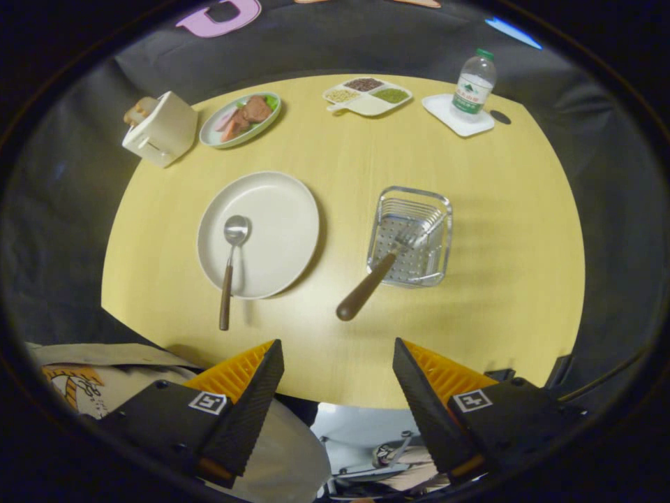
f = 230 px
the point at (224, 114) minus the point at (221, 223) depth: 8.8 cm.
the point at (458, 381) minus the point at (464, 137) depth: -24.9 cm.
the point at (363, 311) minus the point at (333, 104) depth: -10.9 cm.
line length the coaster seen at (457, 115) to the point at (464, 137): 6.6 cm.
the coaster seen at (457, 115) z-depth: 33.0 cm.
